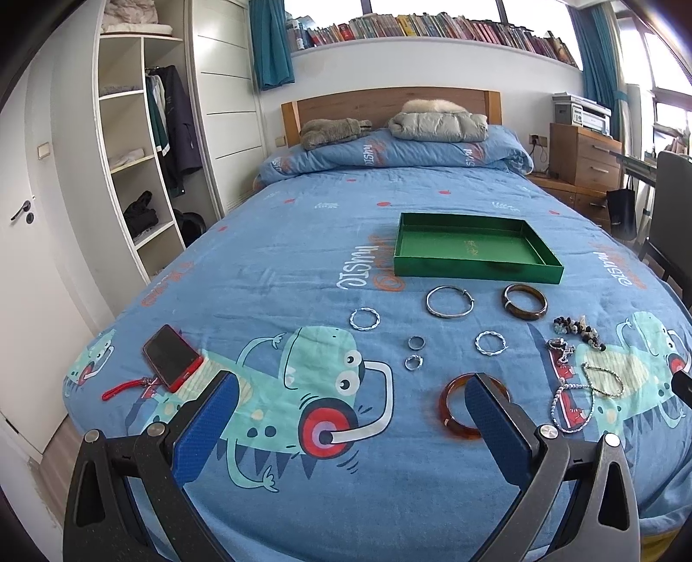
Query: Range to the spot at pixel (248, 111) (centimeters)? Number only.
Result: 151.8
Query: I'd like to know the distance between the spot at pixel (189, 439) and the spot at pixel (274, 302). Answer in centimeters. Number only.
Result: 36.5
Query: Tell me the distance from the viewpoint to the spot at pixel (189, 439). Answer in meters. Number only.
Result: 0.064
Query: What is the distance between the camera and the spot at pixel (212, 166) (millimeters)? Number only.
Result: 1272
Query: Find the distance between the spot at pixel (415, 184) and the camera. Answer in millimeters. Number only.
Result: 952
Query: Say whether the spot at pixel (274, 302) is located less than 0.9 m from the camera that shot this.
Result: yes
